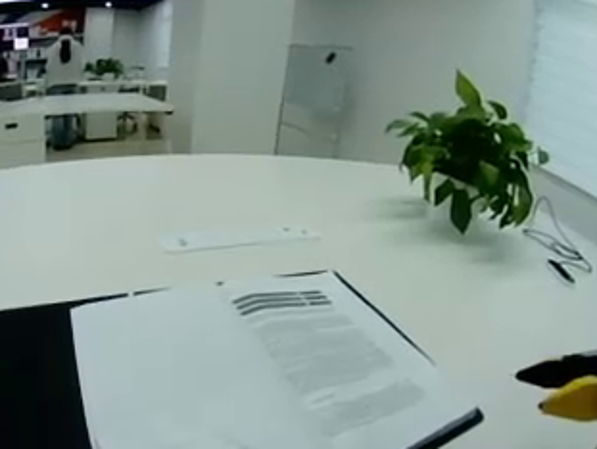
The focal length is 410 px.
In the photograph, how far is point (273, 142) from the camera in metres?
3.388

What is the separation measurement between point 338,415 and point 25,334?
0.333 meters

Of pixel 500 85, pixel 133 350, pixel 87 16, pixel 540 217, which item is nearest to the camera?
pixel 133 350

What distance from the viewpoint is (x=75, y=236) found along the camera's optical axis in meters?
0.573

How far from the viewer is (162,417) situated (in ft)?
0.961

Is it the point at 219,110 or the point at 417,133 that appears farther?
the point at 219,110

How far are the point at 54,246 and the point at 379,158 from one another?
9.619 feet

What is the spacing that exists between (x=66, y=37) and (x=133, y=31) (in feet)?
12.196

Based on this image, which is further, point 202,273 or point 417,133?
point 417,133

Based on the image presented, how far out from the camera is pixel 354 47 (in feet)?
10.680

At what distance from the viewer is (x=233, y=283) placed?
514 mm

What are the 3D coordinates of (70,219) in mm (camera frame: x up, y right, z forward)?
(21, -394, 629)

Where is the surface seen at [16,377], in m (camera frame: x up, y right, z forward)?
(-0.135, -0.260, 0.289)

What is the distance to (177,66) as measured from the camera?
2951mm

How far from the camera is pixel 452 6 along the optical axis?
2.530 metres

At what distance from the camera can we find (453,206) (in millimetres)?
902

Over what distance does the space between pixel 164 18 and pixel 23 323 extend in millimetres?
7423
